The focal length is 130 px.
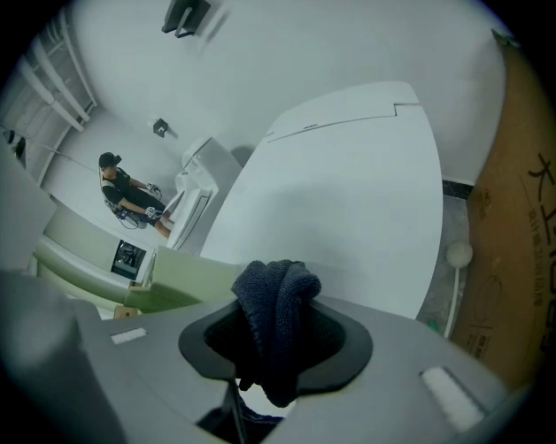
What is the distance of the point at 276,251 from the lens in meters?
0.16

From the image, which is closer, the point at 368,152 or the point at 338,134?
the point at 368,152

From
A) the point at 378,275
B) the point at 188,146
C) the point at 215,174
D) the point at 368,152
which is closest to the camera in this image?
the point at 378,275

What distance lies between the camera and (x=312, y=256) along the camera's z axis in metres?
0.13

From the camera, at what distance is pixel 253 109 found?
1.799ft

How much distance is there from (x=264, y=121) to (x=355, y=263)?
76.3cm

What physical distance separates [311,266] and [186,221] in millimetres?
742

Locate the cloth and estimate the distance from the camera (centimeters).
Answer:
(274, 297), 8.1 centimeters

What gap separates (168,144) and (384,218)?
84.77 inches

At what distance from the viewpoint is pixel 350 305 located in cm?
7.1

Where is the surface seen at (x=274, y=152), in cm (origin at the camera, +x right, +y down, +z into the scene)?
(-0.7, -16.1, 28.9)

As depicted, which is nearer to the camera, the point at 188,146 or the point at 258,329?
the point at 258,329

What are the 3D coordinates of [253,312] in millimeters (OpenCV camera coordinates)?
(-15, 56, 72)

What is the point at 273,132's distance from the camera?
360mm

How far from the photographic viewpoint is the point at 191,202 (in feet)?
2.35

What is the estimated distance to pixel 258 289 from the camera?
0.08 metres

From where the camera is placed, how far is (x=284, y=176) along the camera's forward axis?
0.22 m

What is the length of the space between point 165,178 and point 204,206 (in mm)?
1882
